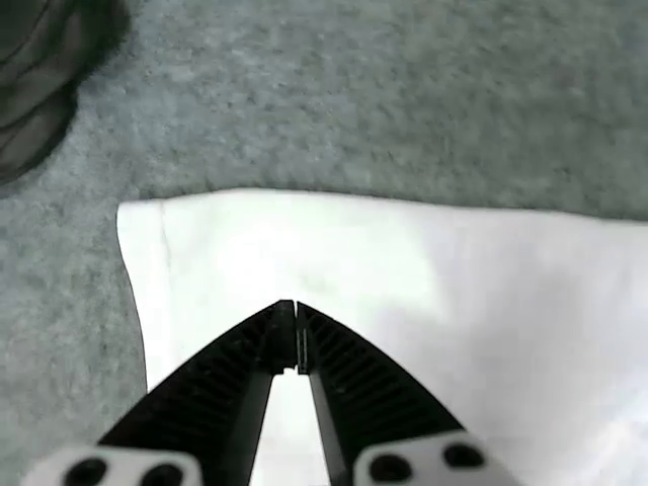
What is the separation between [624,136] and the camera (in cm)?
20.2

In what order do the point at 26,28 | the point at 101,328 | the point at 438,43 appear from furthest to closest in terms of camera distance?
the point at 101,328 → the point at 438,43 → the point at 26,28

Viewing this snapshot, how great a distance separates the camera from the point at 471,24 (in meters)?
0.19

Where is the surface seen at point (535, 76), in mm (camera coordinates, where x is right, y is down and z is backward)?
(94, -68, -194)

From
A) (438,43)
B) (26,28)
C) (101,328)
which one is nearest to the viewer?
(26,28)

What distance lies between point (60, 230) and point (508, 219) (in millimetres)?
203

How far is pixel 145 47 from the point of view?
0.19 m

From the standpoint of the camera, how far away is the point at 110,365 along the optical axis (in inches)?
8.95

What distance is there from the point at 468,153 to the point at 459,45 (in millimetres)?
45

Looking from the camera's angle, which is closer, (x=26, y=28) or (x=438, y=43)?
(x=26, y=28)

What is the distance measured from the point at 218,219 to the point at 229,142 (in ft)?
0.11

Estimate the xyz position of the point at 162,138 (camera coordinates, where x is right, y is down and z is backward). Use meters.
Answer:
(-0.064, -0.043, -0.198)

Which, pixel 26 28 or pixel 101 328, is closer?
pixel 26 28

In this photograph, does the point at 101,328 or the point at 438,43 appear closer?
the point at 438,43

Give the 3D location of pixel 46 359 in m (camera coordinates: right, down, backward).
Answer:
(-0.130, 0.059, -0.226)

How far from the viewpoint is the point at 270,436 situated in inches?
9.43

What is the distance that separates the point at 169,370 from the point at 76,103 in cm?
12.9

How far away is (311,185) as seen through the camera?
0.20 meters

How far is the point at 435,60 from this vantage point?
192 mm

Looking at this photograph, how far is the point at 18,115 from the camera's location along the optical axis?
0.595ft

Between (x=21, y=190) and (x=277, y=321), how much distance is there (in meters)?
0.15

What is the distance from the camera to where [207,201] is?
0.21 m

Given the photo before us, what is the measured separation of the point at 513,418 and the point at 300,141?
0.18 metres
